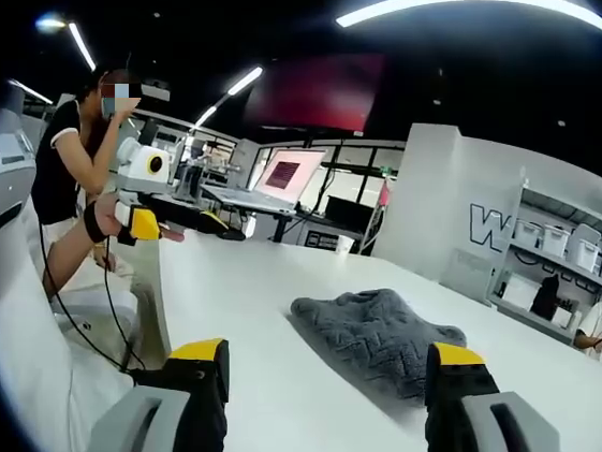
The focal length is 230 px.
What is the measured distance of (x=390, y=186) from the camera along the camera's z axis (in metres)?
3.21

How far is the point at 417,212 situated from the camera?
8.422 feet

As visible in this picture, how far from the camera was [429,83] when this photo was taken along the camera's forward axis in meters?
2.00

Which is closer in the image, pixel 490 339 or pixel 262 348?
pixel 262 348

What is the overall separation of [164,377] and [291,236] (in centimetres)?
254.9

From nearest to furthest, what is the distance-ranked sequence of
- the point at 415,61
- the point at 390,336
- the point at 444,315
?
1. the point at 390,336
2. the point at 444,315
3. the point at 415,61

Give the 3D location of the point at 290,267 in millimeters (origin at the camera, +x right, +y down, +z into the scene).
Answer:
(-30, 114, 614)

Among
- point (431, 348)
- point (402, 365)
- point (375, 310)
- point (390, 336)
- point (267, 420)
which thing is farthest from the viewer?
point (375, 310)

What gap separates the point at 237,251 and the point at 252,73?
3.21 metres

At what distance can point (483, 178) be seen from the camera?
2.05m

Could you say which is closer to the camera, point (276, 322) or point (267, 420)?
point (267, 420)

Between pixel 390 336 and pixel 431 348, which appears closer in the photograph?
pixel 431 348

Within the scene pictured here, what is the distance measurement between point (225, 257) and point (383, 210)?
272.7 cm

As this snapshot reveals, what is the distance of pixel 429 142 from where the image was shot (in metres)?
2.56

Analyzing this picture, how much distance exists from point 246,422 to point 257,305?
0.22 meters

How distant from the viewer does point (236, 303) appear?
0.34 meters

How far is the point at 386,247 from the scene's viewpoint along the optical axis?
278.8cm

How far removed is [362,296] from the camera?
14.72 inches

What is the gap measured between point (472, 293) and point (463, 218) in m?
0.90

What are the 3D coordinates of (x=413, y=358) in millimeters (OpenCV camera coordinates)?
(116, 138, 186)

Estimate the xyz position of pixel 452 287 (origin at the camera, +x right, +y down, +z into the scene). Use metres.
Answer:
(1.699, 0.676, 2.076)

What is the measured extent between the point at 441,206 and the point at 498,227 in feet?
2.52

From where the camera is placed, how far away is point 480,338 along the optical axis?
391mm
